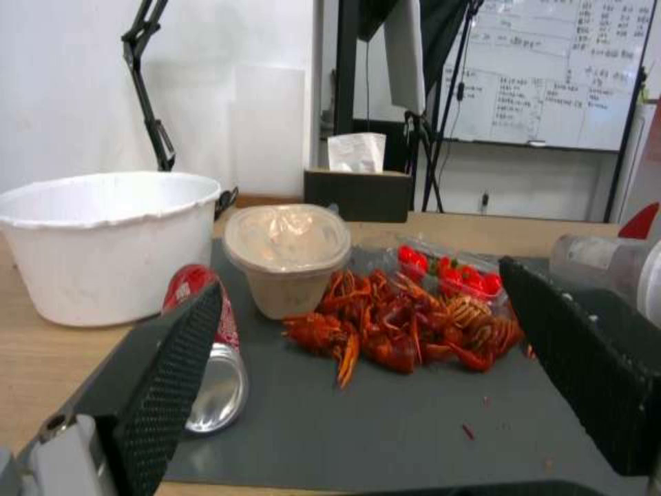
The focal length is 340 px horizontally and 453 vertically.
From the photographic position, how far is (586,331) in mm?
80

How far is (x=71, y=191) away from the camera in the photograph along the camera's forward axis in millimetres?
442

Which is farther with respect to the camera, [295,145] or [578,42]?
[578,42]

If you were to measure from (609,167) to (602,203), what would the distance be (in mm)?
241

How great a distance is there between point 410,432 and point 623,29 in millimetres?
3148

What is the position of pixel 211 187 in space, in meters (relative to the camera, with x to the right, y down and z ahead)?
(-0.165, -0.066, 0.469)

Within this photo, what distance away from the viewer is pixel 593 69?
2.39 meters

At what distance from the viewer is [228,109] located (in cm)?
77.5

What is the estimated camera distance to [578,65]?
2377 mm

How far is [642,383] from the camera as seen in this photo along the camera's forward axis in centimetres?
6.7

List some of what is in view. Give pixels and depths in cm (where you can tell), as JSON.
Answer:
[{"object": "whiteboard", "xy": [550, 76], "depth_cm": 238.9}, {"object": "red soda can", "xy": [222, 389], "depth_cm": 23.7}, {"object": "clear lidded cup", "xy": [606, 264]}]

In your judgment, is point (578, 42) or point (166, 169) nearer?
point (166, 169)

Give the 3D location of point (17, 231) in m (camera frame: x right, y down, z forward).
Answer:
(-0.285, -0.013, 0.303)

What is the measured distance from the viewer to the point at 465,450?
0.24 metres

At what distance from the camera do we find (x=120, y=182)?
19.22 inches

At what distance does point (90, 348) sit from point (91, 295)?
0.04m

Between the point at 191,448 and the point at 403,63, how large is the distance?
1359mm

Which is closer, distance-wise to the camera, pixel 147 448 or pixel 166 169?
pixel 147 448
